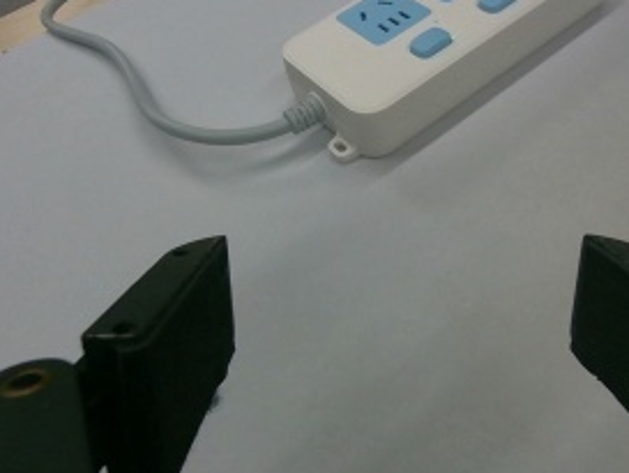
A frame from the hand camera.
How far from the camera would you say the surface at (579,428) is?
Close to 146 mm.
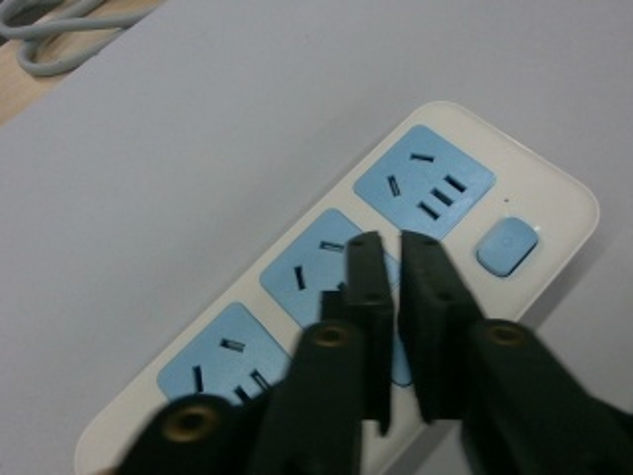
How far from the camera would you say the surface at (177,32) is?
Close to 242 mm.
